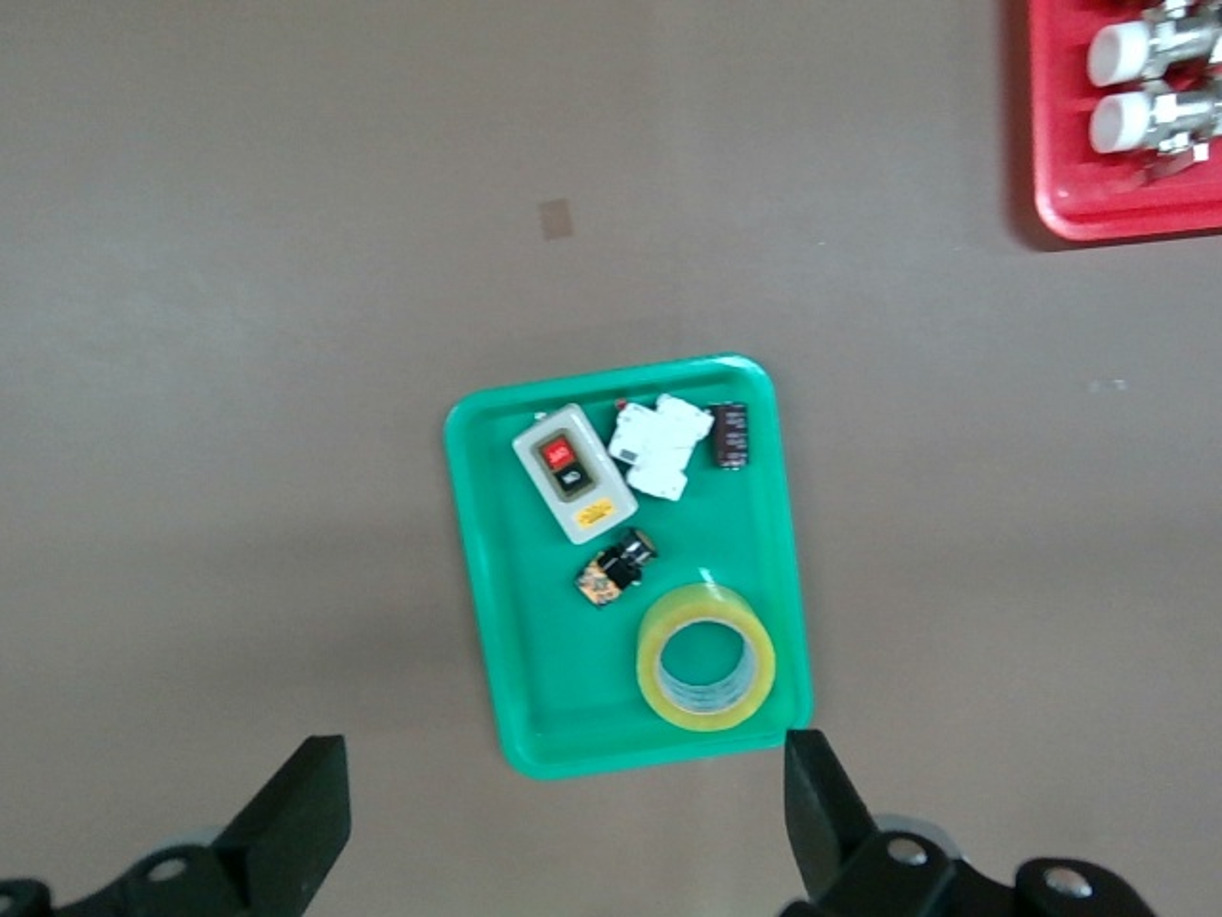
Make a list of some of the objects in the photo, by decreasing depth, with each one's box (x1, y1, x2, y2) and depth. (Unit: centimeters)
1. green plastic tray: [445, 353, 813, 778]; 64.2 cm
2. yellow tape roll: [638, 583, 775, 732]; 60.4 cm
3. black cylindrical capacitor: [710, 403, 748, 470]; 58.8 cm
4. red plastic tray: [1029, 0, 1222, 241]; 58.6 cm
5. white plastic part: [609, 394, 714, 501]; 58.1 cm
6. white plastic part: [1090, 92, 1153, 153]; 55.7 cm
7. white plastic part: [1088, 21, 1151, 88]; 54.8 cm

